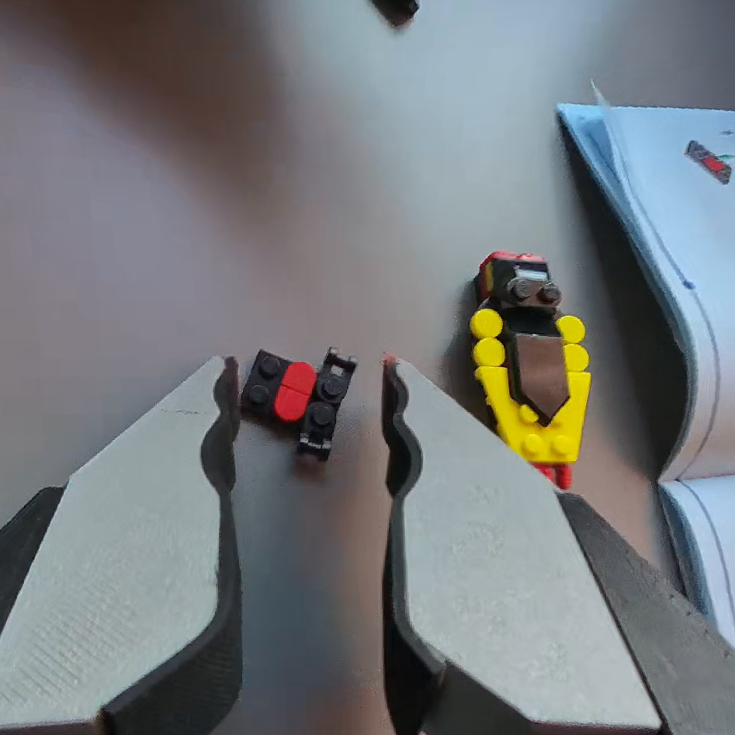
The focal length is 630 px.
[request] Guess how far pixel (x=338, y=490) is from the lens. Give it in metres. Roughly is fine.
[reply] Looks like 0.15 m.
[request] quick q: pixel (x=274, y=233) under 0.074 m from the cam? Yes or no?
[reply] No.
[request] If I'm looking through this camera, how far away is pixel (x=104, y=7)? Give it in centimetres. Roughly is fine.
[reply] Roughly 18 cm from the viewpoint.
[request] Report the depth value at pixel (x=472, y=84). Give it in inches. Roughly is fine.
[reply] About 8 in from the camera.
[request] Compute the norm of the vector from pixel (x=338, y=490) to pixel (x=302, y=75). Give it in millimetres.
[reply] The distance is about 124 mm.
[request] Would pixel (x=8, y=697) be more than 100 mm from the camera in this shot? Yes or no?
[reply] No.
